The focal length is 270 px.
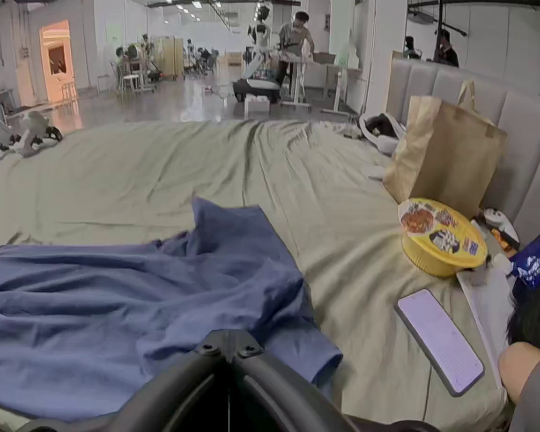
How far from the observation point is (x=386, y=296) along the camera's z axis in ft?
1.16

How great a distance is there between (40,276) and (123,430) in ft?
1.31

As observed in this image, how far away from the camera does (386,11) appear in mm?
2280

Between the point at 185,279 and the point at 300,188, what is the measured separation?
0.35 meters

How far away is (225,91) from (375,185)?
190.20 inches

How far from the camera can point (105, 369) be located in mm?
216

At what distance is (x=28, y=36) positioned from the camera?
3.93 meters

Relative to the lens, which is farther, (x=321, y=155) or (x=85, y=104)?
(x=85, y=104)

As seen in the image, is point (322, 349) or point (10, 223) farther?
point (10, 223)

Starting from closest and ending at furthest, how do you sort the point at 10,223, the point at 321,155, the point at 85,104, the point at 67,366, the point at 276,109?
the point at 67,366, the point at 10,223, the point at 321,155, the point at 276,109, the point at 85,104

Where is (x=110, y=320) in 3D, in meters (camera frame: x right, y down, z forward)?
(-0.191, 0.129, 0.267)

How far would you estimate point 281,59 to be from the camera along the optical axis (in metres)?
3.71

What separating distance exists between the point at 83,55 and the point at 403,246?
7744mm

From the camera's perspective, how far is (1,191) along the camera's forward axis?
48.6 centimetres

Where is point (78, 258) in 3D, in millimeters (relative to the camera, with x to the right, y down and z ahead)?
(-294, 65, 336)

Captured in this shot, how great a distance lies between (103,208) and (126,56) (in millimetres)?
6400

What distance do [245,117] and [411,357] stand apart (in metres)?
3.34

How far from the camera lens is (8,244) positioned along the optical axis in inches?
13.02

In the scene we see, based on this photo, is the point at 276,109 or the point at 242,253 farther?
the point at 276,109

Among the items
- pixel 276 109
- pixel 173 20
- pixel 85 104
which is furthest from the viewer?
pixel 173 20

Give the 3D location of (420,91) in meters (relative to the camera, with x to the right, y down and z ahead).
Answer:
(0.570, -0.455, 0.830)

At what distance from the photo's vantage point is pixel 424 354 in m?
0.28

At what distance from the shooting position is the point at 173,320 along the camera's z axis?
10.84 inches
